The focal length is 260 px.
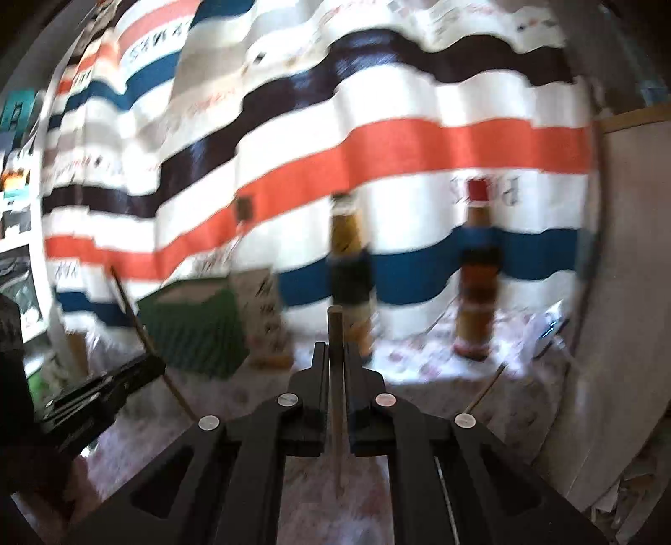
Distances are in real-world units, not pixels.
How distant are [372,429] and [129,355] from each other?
62.4 cm

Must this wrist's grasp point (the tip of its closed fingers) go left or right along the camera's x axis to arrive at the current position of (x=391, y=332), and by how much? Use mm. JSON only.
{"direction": "right", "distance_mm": 67}

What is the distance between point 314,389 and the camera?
81mm

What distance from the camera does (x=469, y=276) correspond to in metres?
0.316

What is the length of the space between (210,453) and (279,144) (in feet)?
1.120

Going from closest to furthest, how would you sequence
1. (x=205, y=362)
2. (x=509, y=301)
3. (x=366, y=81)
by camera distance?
(x=366, y=81), (x=509, y=301), (x=205, y=362)

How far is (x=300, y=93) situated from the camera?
0.275 metres

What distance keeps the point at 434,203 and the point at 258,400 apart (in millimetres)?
379

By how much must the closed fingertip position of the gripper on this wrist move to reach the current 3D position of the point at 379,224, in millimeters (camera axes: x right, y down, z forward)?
(46, -98, 139)

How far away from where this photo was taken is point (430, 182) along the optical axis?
0.248 metres

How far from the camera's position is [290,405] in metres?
0.073

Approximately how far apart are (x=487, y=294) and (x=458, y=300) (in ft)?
0.143

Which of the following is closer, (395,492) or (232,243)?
(395,492)

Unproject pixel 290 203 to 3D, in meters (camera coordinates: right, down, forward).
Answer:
(-0.060, -0.106, 0.332)

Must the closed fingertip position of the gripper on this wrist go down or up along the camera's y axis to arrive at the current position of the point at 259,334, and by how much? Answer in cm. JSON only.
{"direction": "down", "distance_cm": 3.7}

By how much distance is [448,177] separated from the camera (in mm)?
283

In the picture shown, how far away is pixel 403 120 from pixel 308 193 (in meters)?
0.157

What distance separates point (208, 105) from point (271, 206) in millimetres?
209

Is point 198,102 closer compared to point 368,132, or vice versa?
point 368,132

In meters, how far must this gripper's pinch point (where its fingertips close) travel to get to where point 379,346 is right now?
0.294

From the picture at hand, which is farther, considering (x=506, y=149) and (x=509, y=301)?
(x=509, y=301)

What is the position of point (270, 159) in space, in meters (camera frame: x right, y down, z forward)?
(-0.087, -0.165, 0.310)

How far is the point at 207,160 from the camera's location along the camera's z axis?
1.111 ft

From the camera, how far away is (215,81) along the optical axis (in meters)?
0.280

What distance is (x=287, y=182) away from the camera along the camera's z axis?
0.320 m

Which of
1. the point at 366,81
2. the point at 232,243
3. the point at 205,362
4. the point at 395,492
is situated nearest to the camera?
the point at 395,492

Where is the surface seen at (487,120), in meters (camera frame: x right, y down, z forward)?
(0.189, -0.202, 0.230)
